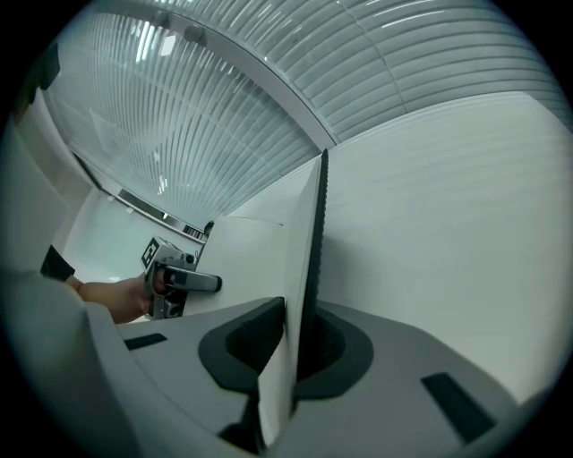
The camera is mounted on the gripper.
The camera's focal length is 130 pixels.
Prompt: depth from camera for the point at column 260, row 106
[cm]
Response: 22.1 centimeters

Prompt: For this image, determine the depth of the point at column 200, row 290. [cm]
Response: 17.6 centimeters

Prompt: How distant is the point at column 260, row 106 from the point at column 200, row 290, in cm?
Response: 35.9 centimeters

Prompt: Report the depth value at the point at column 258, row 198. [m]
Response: 0.406 meters

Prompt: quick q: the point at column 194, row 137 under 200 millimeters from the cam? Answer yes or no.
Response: no

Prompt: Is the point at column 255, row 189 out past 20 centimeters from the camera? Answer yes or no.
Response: yes

